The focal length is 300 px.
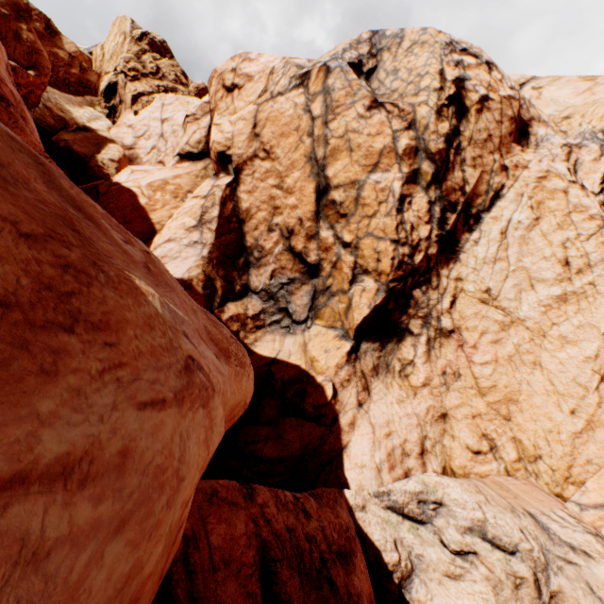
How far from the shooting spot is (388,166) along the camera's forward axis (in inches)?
605

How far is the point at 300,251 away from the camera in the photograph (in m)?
17.8

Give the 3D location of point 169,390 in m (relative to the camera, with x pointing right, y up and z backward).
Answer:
(-1.22, -0.81, -2.78)

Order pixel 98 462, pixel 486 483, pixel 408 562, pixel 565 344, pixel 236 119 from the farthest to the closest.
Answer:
pixel 236 119, pixel 565 344, pixel 486 483, pixel 408 562, pixel 98 462

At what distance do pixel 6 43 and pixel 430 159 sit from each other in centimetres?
3865

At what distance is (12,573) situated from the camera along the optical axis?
1398 mm

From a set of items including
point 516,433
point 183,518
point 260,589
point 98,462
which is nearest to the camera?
point 98,462

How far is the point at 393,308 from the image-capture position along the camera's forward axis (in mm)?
16531

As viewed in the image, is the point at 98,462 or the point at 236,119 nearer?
the point at 98,462

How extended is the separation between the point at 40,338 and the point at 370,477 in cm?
1402

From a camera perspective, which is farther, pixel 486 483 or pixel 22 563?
pixel 486 483

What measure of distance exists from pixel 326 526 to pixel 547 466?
12129 mm

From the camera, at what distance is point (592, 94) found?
135 ft

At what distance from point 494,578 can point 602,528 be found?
6928 mm

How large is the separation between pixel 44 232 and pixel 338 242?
15.1 meters

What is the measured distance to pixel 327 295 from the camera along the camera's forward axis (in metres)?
17.4

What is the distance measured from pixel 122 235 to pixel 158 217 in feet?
53.9

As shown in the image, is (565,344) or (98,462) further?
(565,344)

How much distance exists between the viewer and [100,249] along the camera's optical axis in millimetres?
3230

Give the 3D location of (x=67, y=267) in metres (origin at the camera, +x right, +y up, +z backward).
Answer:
(-1.85, 0.27, -2.38)

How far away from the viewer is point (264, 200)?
1812 cm

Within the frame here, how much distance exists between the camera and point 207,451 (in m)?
3.69

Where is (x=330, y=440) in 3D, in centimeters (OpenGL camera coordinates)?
(129, -622, -1359)
